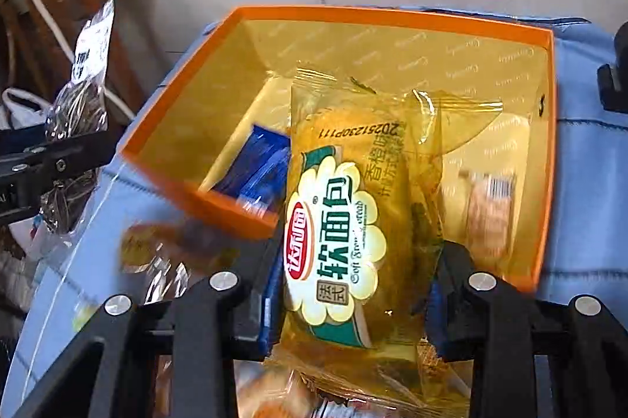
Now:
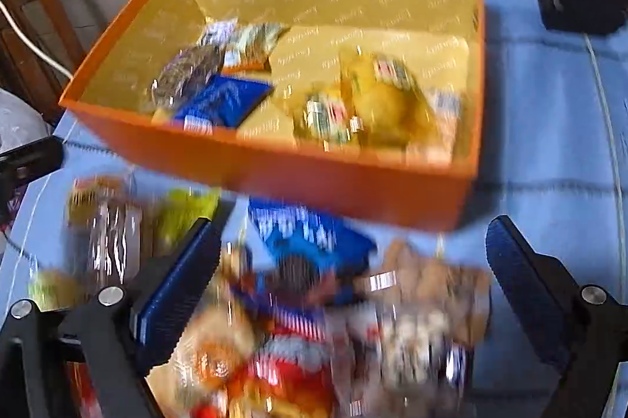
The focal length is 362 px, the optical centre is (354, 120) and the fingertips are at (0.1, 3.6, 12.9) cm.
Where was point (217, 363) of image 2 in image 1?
out of view
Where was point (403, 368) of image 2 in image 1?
out of view
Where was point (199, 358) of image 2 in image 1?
out of view
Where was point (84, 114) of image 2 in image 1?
[142, 165]
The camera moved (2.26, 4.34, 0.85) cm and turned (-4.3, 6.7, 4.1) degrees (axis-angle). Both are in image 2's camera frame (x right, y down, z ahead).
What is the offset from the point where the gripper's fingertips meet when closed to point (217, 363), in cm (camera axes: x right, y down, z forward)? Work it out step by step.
In image 1: out of view, so can't triangulate
Depth by eye: about 16.3 cm
Right of the camera: about -7.9 cm
Down from the camera: about 14.1 cm
Offset = (right, down, depth) - fingertips = (-7.9, 14.1, 16.3) - (0.1, 3.6, 12.9) = (-8.0, 10.5, 3.4) cm
Is that point where the fingertips would close? no
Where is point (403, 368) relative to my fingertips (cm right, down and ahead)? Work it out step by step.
In image 1: out of view, so can't triangulate
Depth by eye: about 16.0 cm
Right of the camera: about 2.7 cm
Down from the camera: about 13.4 cm
Offset = (right, down, depth) - fingertips = (2.7, 13.4, 16.0) - (0.1, 3.6, 12.9) = (2.6, 9.8, 3.1) cm
Is that point where the fingertips would close? no
